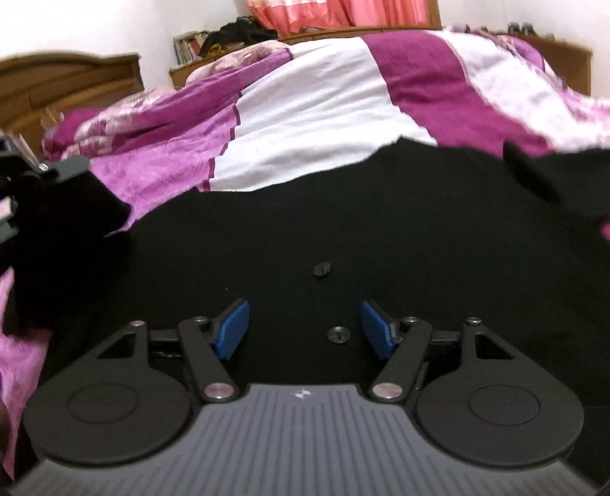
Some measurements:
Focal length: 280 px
est. distance the black garment @ (343, 229) to the spot at pixel (137, 42) = 2266 mm.
the spot at pixel (454, 134) observed depth = 334 mm.
the spot at pixel (188, 115)/the spot at pixel (330, 29) farther from lens = The spot at pixel (330, 29).
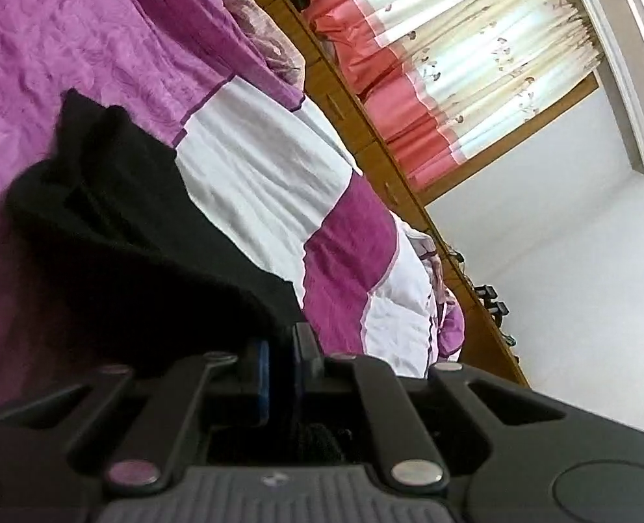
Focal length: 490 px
est. distance the spot at pixel (610, 342) to the spot at pixel (410, 141) = 1715 mm.
the wooden cabinet @ (373, 154) observed depth = 2643 mm.
the spot at pixel (465, 192)/the black knitted garment @ (139, 232) farther from lens = The spot at pixel (465, 192).
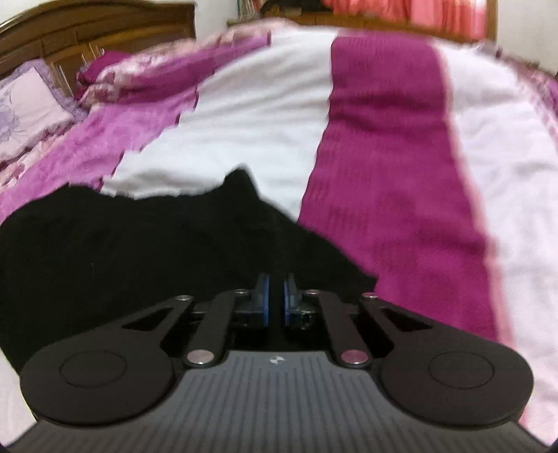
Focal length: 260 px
est. distance the spot at pixel (72, 244) to the spot at pixel (67, 242) = 10 mm.
the spot at pixel (72, 244) observed depth = 216 mm.
the spot at pixel (382, 278)/the spot at pixel (432, 123) farther from lens = The spot at pixel (432, 123).
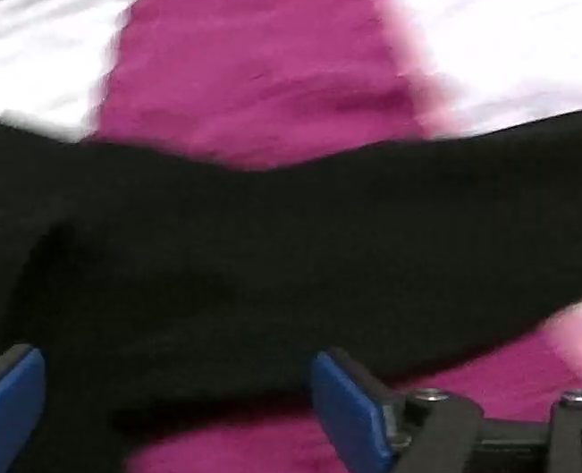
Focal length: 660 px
est. distance the black garment @ (178, 252) to the spot at pixel (135, 200) = 40 mm.
the spot at pixel (157, 380) observed depth = 205 mm.
the spot at pixel (245, 358)/the black garment @ (178, 252) farther from lens = The black garment @ (178, 252).
